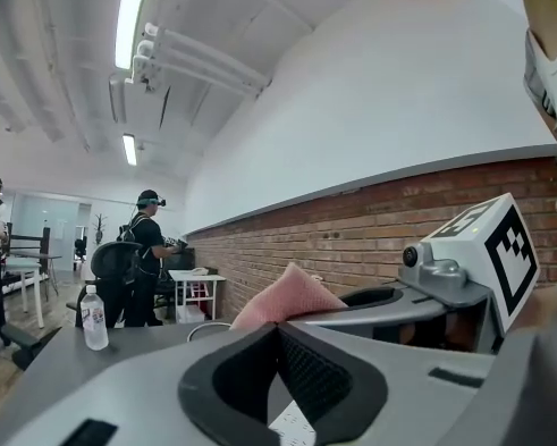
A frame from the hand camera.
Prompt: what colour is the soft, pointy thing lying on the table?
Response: pink

Prompt: What's the camera-distance offset of pixel <246, 285> beyond pixel <359, 249> in inches? A rough figure will do. Just the number.
Response: 31

Prompt: In the actual world, pixel <359, 249> is how far from the cloth located at <288, 295> in inches? A rough figure will do. Just the number.
Response: 32

Prompt: Give the depth of the cloth located at <288, 295> relative to the camera. In inches, please. A rough figure will do. Just the number.
Response: 4

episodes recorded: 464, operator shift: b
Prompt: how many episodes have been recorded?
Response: 464 episodes

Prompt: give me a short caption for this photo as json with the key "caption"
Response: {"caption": "a wide-angle view across a grey table in a workspace, with a person in dark clothes standing in the background"}

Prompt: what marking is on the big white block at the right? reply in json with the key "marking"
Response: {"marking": "a black and white square marker, like a fiducial tag"}

